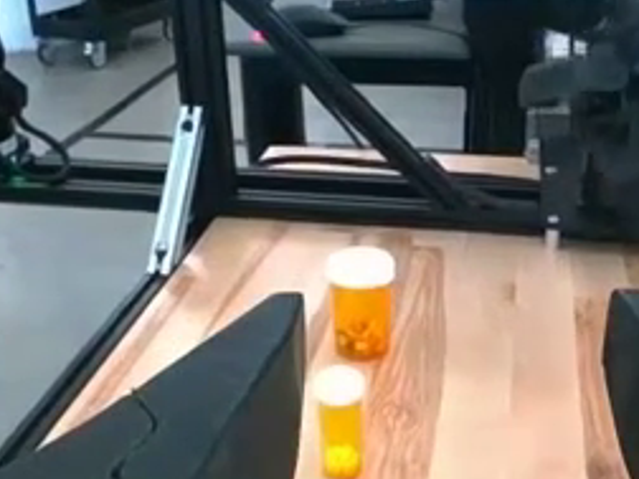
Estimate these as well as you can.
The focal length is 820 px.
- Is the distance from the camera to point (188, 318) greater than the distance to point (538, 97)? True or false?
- True
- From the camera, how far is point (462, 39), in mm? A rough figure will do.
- Approximately 1105 millimeters.
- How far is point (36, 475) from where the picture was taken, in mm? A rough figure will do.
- It's about 64 millimeters away.
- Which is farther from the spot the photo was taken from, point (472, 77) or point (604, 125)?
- Point (472, 77), I'd say.
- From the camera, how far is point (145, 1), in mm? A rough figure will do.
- That's 3921 millimeters.
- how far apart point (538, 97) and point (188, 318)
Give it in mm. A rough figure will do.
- Roughly 314 millimeters.
